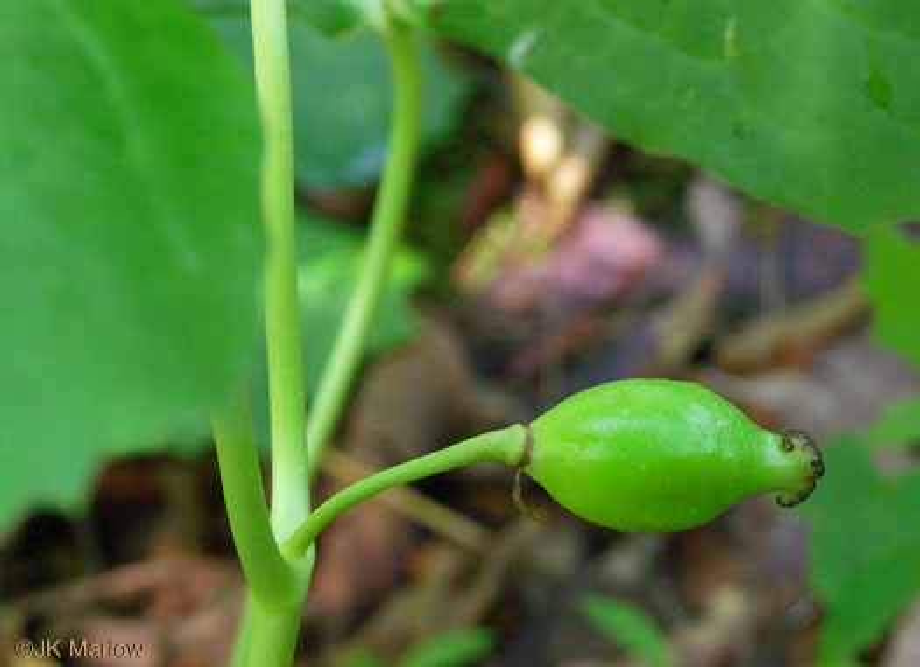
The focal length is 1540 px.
Estimate the actual length of the unripe mayapple fruit seen at 661,457.
[a] 0.028 m [b] 0.013 m [c] 0.135 m [d] 0.062 m
=> [a] 0.028 m
Distance, the unripe mayapple fruit seen at 661,457 to the green stem seen at 377,242?
[a] 0.038 m [b] 0.068 m [c] 0.123 m
=> [b] 0.068 m
Does the unripe mayapple fruit seen at 661,457 have a width larger than 0.029 m?
[a] No [b] Yes
=> [a] No
Looking at the picture, what's the actual width of the green stem seen at 377,242?
=> 0.003 m
Identify the one closer to the camera: the green stem seen at 377,242 or the unripe mayapple fruit seen at 661,457.
[a] the green stem [b] the unripe mayapple fruit
=> [b] the unripe mayapple fruit
